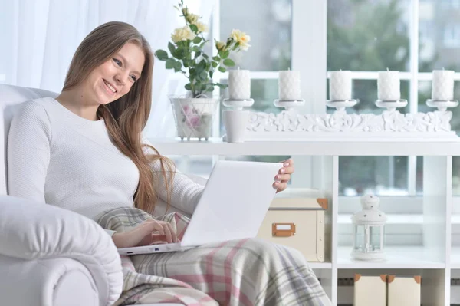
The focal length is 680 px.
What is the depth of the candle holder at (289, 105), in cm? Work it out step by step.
Endpoints: (273, 103), (304, 103)
Physical size ~ 12.3 cm
Size in the image = 304 - 273 = 31 px
Depth = focal length * physical size / size in the image = 680 * 12.3 / 31 = 269.8 cm
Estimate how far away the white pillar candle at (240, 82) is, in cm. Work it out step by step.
Endpoints: (239, 69), (239, 100)
Physical size ~ 12.1 cm
Size in the image = 100 - 69 = 31 px
Depth = focal length * physical size / size in the image = 680 * 12.1 / 31 = 265.4 cm
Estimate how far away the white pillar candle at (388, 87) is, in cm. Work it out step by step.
Endpoints: (388, 70), (388, 101)
Physical size ~ 11.8 cm
Size in the image = 101 - 70 = 31 px
Depth = focal length * physical size / size in the image = 680 * 11.8 / 31 = 258.8 cm
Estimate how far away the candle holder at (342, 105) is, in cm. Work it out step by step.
Endpoints: (326, 103), (358, 102)
Physical size ~ 12.6 cm
Size in the image = sqrt((358 - 326)**2 + (103 - 102)**2) = 32 px
Depth = focal length * physical size / size in the image = 680 * 12.6 / 32 = 267.8 cm
